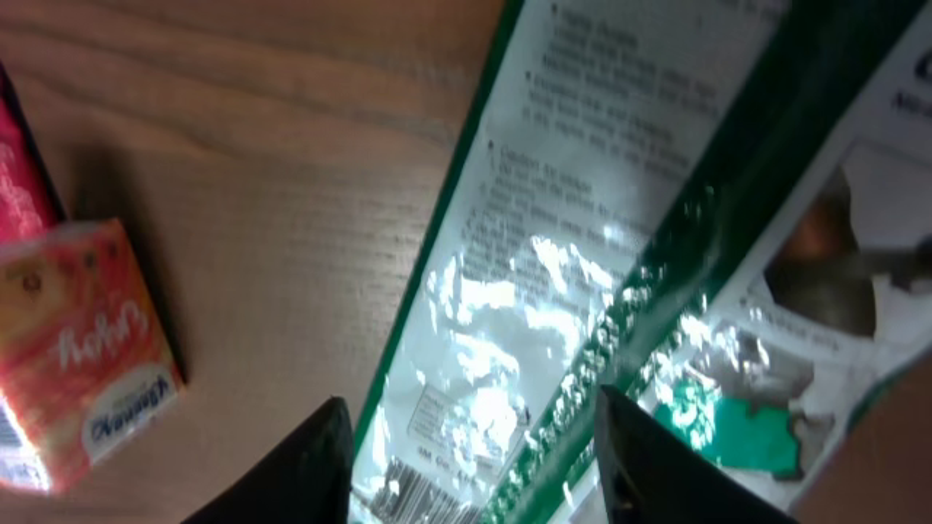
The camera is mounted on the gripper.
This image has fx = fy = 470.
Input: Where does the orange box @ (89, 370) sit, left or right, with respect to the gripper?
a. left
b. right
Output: a.
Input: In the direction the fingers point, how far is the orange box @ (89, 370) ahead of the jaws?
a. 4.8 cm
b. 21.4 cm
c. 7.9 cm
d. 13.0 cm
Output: a.
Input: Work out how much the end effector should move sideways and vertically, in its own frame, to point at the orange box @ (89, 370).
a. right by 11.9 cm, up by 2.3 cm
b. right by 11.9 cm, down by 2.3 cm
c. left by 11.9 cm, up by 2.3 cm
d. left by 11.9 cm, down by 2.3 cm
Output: d.
